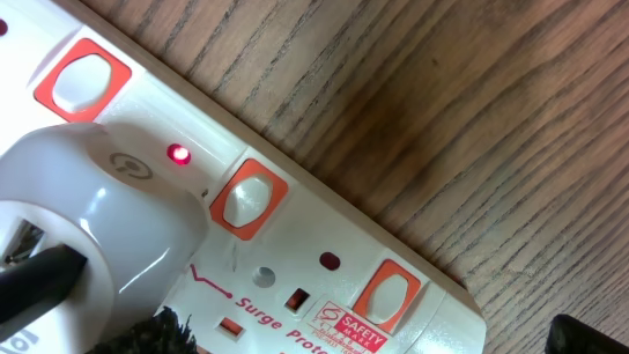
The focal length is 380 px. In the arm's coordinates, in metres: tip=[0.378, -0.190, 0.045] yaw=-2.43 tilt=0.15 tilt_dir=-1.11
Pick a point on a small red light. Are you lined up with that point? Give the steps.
Small red light: at (178, 152)
Where the gripper would land: (363, 280)
Error right in the image ≈ -0.054 m
Error up in the image ≈ 0.041 m
Image right, in the arm's axes = (cos(yaw), sin(yaw)) = (cos(-2.43), sin(-2.43)) = (-0.757, -0.653)
Image up, in the arm's axes = (-sin(yaw), cos(yaw)) = (0.653, -0.757)
Move = error right · image right + error up · image up = -0.054 · (-0.757, -0.653) + 0.041 · (0.653, -0.757) = (0.068, 0.004) m
Target = tip + move = (0.378, -0.190) + (0.068, 0.004) = (0.446, -0.186) m
Length of the move = √(0.068² + 0.004²) = 0.068 m
Lined up (within 0.02 m)? 0.068 ≥ 0.02, so no
